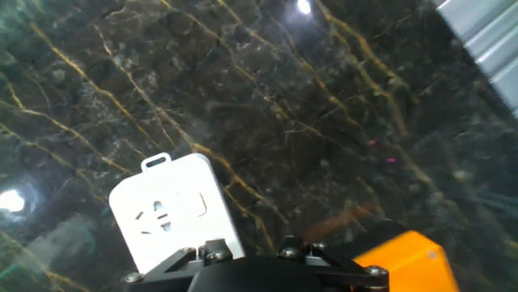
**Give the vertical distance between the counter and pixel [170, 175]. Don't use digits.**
Three centimetres

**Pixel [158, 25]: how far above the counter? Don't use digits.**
Zero centimetres

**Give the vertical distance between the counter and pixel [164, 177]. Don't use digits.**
Three centimetres

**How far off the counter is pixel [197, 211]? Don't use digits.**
Three centimetres

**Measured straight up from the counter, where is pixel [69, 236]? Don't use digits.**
Zero centimetres

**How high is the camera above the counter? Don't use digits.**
Twenty-nine centimetres

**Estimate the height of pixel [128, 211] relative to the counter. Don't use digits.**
Three centimetres

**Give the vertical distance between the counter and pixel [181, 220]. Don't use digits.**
Three centimetres

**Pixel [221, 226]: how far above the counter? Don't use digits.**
Three centimetres

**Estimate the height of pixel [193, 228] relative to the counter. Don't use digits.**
Three centimetres

